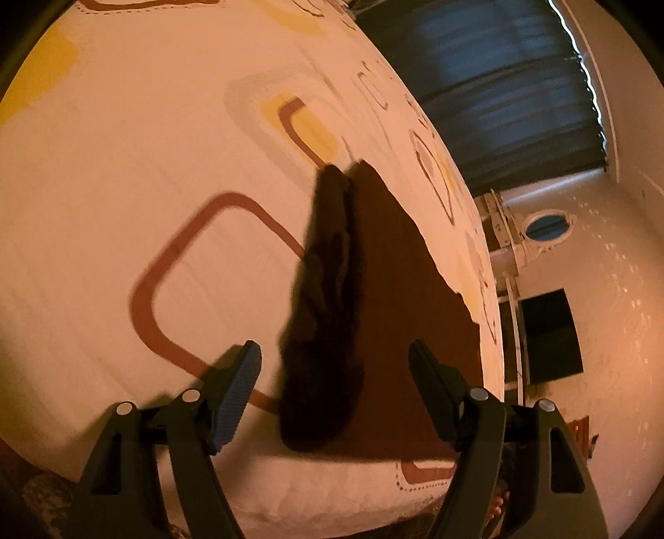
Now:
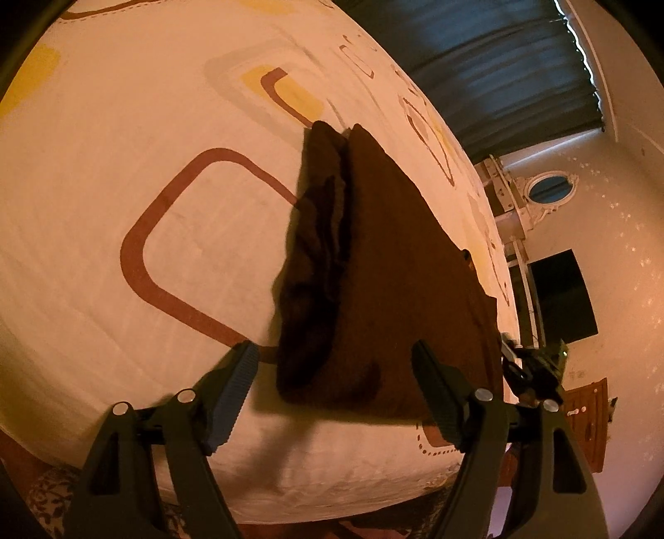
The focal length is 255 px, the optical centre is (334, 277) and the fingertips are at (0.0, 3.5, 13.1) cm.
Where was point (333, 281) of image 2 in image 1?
[335, 336]
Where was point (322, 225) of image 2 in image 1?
[328, 284]
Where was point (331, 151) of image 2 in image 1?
[339, 199]
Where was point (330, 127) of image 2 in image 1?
[340, 171]
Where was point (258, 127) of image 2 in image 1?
[272, 168]
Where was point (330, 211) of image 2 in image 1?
[336, 270]
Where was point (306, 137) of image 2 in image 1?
[318, 180]
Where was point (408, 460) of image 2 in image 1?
[385, 495]
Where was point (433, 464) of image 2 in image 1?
[407, 499]
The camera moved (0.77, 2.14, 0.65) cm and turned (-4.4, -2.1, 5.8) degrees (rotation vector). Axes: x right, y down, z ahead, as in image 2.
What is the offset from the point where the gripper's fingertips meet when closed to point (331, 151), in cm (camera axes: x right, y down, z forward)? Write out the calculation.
In image 1: (339, 199)
Lens distortion: too large to triangulate
Depth ~ 18.3 cm
Right of the camera ~ -0.2 cm
Down from the camera ~ -9.9 cm
Offset = (right, down, depth) - fingertips = (-0.2, -9.9, 18.3) - (0.0, 3.5, 13.1) = (-0.2, -13.4, 5.2) cm
If I closed now, would that point be between the fingertips? no
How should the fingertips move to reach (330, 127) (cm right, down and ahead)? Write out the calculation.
In image 1: (340, 171)
Lens distortion: too large to triangulate
Depth ~ 19.2 cm
Right of the camera ~ -0.4 cm
Down from the camera ~ -13.0 cm
Offset = (right, down, depth) - fingertips = (-0.4, -13.0, 19.2) - (0.0, 3.5, 13.1) = (-0.4, -16.5, 6.1) cm
If I closed now, would that point be between the fingertips? no
